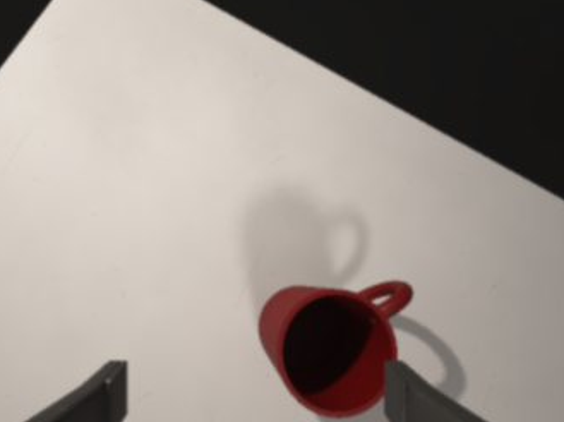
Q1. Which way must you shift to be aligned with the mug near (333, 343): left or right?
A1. right

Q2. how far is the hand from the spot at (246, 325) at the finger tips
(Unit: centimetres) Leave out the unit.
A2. 18

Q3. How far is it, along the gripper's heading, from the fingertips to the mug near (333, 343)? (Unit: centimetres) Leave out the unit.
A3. 17

